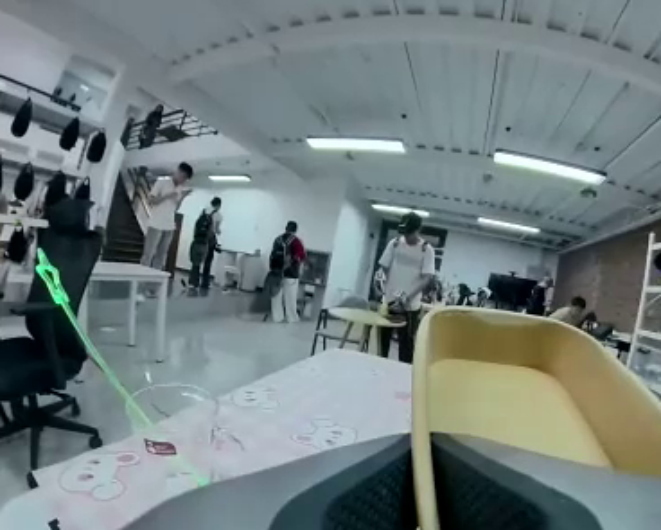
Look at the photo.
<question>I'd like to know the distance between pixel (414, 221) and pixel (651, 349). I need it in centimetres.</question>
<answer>242.2</answer>
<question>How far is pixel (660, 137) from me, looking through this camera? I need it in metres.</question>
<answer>1.230</answer>
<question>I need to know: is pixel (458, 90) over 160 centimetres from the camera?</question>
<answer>Yes.</answer>
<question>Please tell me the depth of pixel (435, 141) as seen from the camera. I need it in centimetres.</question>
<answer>332.8</answer>
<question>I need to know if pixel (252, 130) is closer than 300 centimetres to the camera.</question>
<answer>No.</answer>
